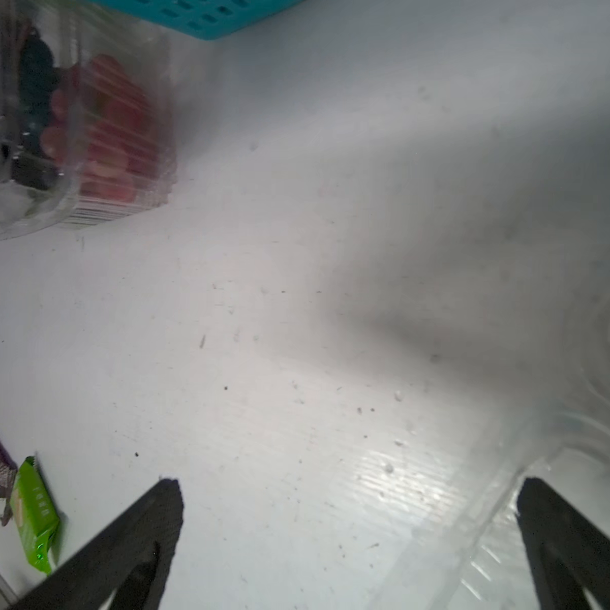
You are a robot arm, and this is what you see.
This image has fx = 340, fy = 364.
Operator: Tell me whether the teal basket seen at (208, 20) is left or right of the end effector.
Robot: left
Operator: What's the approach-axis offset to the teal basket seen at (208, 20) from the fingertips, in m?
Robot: 0.139
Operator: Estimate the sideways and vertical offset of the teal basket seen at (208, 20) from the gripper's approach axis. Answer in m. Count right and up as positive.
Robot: (-0.069, 0.127)
